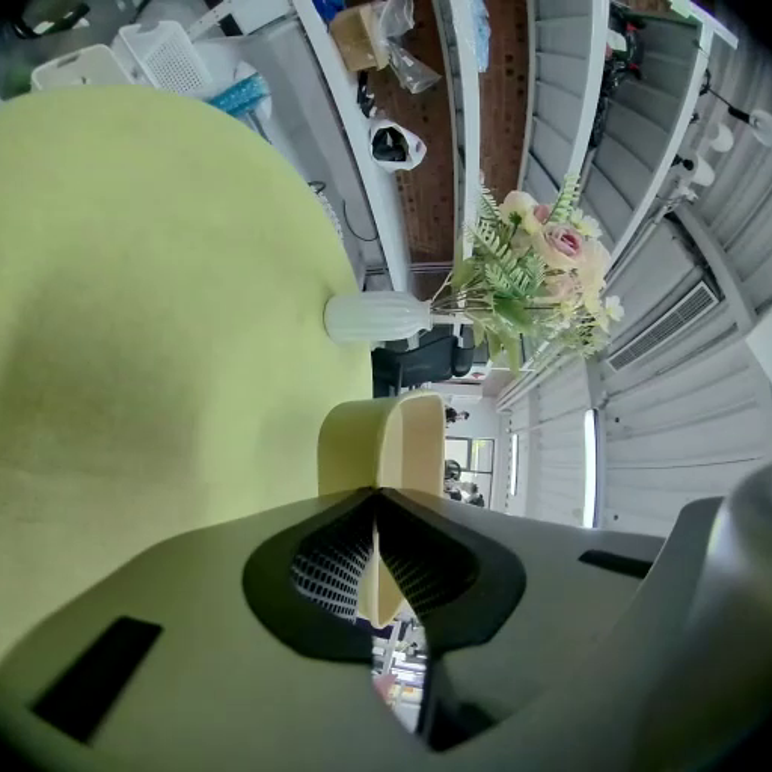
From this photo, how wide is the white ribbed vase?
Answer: approximately 2.3 in
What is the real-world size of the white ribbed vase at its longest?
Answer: approximately 5.2 in
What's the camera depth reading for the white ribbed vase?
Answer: approximately 10.6 in
